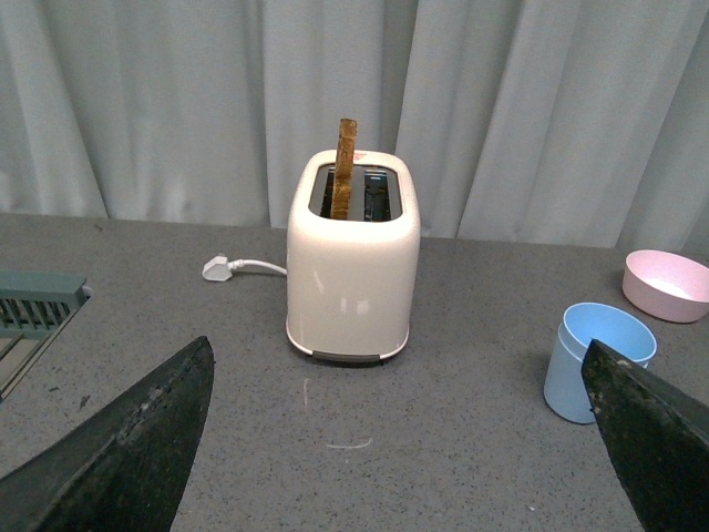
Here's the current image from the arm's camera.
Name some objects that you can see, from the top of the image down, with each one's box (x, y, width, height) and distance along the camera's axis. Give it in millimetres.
1. grey curtain: [0, 0, 709, 256], 614 mm
2. white toaster: [286, 150, 134, 212], 408 mm
3. pink bowl: [623, 249, 86, 74], 628 mm
4. grey plastic rack: [0, 270, 86, 131], 562 mm
5. light blue cup: [544, 303, 113, 120], 429 mm

